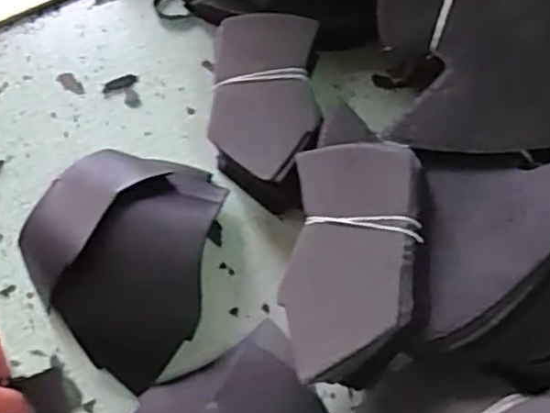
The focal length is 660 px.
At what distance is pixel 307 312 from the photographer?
0.391 metres

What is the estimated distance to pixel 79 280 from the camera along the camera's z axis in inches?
18.20

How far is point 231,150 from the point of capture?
46.5 cm

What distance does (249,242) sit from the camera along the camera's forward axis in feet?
1.582

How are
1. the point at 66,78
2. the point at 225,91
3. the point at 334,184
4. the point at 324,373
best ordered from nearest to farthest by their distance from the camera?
the point at 324,373 → the point at 334,184 → the point at 225,91 → the point at 66,78

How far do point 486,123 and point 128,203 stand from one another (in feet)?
0.798

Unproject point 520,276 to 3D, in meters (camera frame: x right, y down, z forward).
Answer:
(0.134, 0.038, 0.361)

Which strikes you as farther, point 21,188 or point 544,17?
point 21,188

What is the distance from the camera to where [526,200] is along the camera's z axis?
381 millimetres

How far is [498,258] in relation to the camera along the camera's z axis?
37.5 centimetres

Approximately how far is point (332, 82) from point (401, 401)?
25.4cm

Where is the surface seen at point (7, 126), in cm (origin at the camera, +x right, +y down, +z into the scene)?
(-21.2, -6.4, 52.3)

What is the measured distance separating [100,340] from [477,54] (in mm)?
311

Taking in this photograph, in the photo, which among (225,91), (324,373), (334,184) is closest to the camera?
(324,373)

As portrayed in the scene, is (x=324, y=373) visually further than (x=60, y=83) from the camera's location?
No

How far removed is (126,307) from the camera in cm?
45.5

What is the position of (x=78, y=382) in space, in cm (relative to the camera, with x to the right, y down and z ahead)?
(-13.0, 11.5, 44.5)

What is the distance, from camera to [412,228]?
15.48 inches

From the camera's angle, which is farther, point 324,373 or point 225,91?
point 225,91

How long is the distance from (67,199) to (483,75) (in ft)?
1.007

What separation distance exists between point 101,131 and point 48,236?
3.68 inches

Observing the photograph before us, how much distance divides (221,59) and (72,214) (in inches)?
6.32

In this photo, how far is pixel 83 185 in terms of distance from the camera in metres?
0.495
